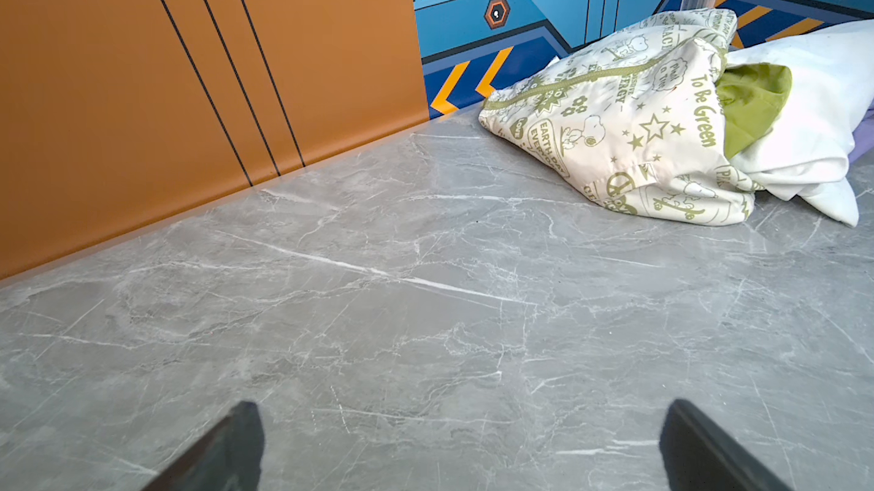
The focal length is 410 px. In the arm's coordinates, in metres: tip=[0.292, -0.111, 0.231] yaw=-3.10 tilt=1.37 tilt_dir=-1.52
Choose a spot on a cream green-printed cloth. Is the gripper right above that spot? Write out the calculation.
Cream green-printed cloth: pixel (621, 117)
Spot straight below the gripper: below the image
Error right in the image ≈ 0.153 m
Error up in the image ≈ 0.332 m
Image right, in the arm's axes = (cos(yaw), sin(yaw)) = (cos(-3.10), sin(-3.10)) = (-0.999, -0.042)
Image up, in the arm's axes = (-sin(yaw), cos(yaw)) = (0.042, -0.999)
Move = error right * image right + error up * image up = 0.153 * (-0.999, -0.042) + 0.332 * (0.042, -0.999) = (-0.139, -0.338) m
Goal = tip + move = (0.292, -0.111) + (-0.139, -0.338) = (0.153, -0.449) m
Length of the move = sqrt((-0.139)^2 + (-0.338)^2) = 0.365 m
Lined up (within 0.02 m)? 0.365 >= 0.02, so no
